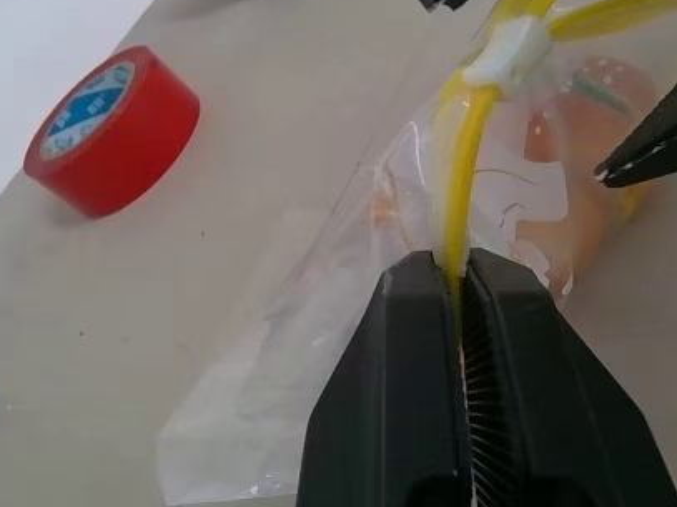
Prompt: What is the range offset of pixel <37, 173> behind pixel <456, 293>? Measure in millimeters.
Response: The gap is 336 millimetres.

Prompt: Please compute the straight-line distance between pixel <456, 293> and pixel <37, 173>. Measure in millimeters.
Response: The distance is about 398 millimetres.

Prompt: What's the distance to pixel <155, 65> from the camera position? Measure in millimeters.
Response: Estimated at 424 millimetres.

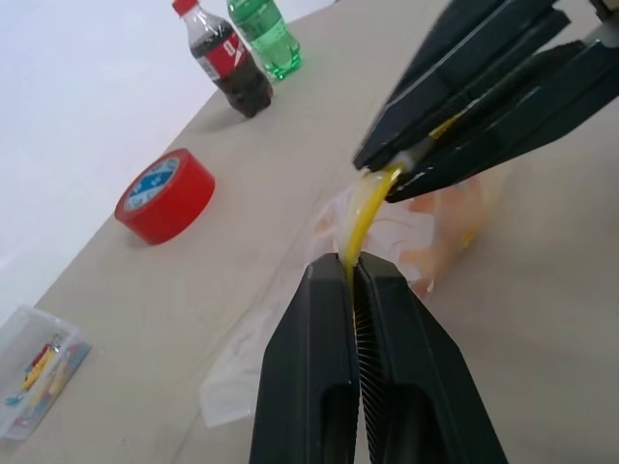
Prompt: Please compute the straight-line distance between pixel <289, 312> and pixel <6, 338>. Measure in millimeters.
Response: The distance is about 457 millimetres.

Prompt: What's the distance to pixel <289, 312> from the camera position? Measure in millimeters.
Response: Estimated at 74 millimetres.

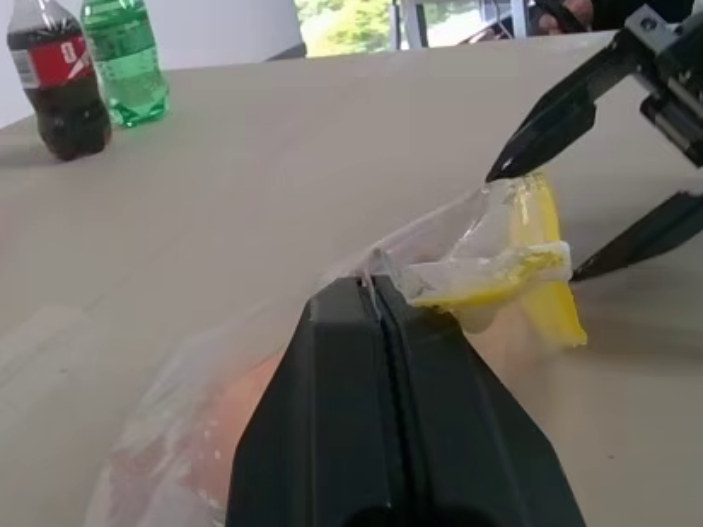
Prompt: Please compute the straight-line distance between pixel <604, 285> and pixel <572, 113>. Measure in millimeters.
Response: The distance is about 67 millimetres.

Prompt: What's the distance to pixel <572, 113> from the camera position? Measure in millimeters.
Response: Estimated at 262 millimetres.

